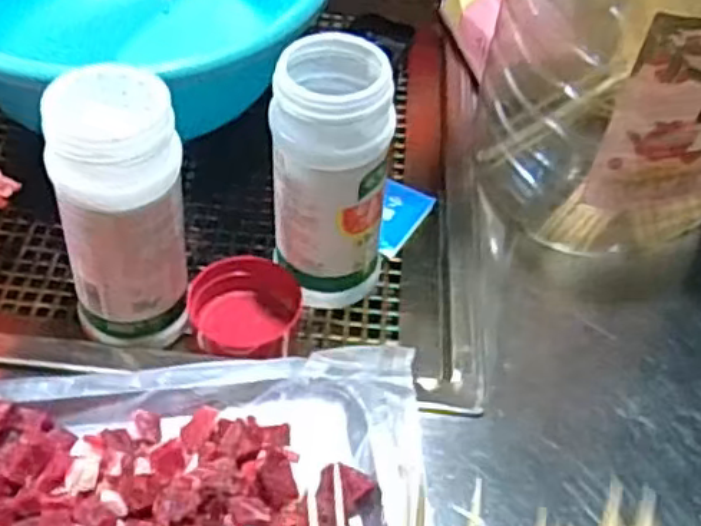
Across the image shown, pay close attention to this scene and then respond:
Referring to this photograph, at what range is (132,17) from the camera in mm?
694

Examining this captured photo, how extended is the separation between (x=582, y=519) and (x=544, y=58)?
249 millimetres

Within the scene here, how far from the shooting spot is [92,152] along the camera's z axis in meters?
0.372

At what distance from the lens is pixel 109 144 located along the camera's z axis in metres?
0.372

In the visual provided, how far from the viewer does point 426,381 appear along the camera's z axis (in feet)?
1.545

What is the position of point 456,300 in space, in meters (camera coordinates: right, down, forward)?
(0.062, 0.022, 0.505)

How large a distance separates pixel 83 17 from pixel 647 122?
0.456 m

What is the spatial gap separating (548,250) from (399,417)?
175 mm

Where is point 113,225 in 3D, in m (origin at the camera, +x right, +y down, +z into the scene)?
(-0.116, -0.018, 0.411)

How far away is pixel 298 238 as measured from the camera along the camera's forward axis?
47.4 cm

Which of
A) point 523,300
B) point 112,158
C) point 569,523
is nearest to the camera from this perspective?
point 112,158

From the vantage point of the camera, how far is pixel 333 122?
419mm

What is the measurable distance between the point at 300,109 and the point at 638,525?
261mm

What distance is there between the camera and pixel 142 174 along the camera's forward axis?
396mm

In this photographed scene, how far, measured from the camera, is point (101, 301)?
0.450 metres

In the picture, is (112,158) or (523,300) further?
(523,300)

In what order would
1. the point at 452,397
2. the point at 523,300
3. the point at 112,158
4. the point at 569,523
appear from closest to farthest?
the point at 112,158 → the point at 569,523 → the point at 452,397 → the point at 523,300

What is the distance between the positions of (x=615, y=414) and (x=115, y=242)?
0.278m

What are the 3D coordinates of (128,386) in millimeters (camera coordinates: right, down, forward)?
(-114, 64, 434)

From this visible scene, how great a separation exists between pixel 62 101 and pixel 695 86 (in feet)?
0.997

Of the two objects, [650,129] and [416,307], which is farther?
[416,307]

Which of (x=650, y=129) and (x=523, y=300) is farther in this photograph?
(x=523, y=300)

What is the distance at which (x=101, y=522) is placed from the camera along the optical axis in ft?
1.163
